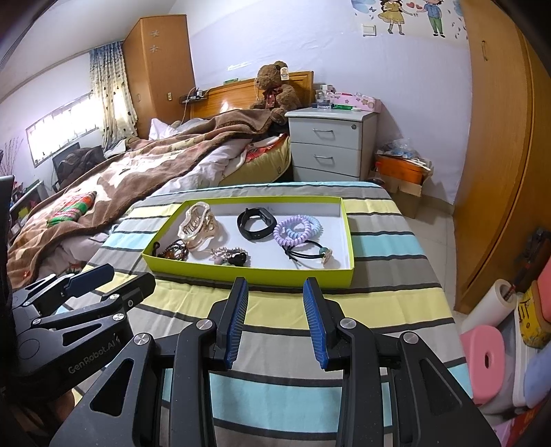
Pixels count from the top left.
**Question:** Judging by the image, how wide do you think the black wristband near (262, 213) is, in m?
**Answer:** 0.05 m or so.

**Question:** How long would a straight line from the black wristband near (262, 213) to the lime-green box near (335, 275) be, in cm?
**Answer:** About 16 cm.

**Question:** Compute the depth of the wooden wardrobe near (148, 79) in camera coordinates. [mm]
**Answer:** Roughly 1429 mm from the viewpoint.

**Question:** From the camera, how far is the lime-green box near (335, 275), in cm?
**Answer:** Around 21 cm.

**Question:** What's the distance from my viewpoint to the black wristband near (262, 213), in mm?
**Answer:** Roughly 324 mm from the viewpoint.

